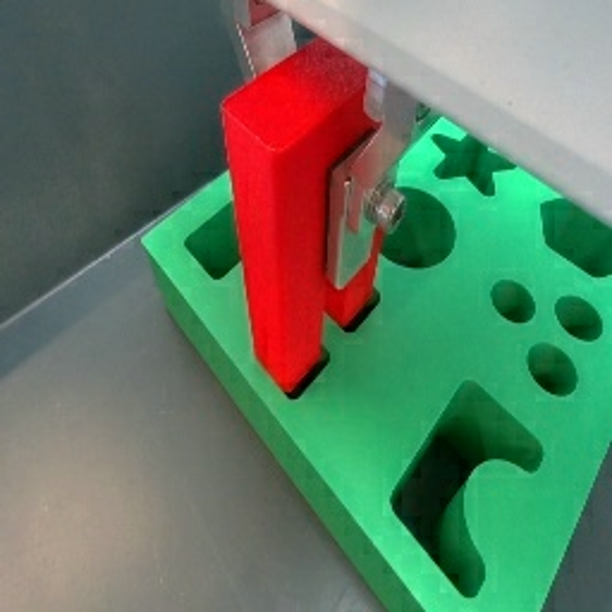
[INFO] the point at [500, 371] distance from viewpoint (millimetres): 174
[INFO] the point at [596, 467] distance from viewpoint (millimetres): 153
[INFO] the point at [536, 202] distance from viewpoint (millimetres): 227
